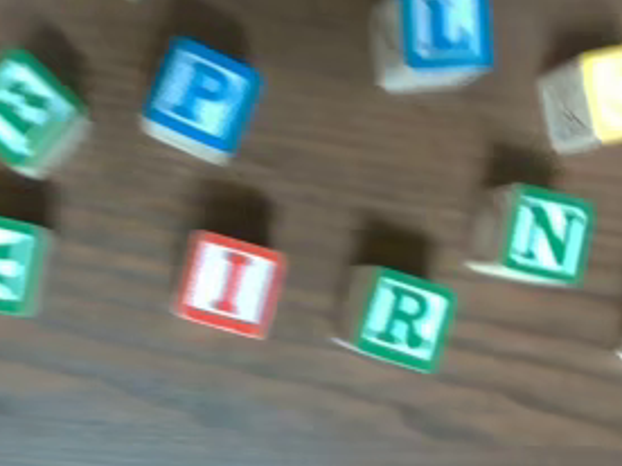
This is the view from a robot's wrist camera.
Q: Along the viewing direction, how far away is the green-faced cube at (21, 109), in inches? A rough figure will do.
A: 9in
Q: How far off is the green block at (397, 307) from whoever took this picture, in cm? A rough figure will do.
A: 25cm
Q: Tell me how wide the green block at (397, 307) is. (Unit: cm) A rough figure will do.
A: 3cm
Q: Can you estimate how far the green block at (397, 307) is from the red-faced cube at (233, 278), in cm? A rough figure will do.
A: 6cm
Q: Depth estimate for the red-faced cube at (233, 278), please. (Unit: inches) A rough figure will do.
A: 10in
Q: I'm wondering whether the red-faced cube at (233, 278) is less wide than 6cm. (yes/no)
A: yes
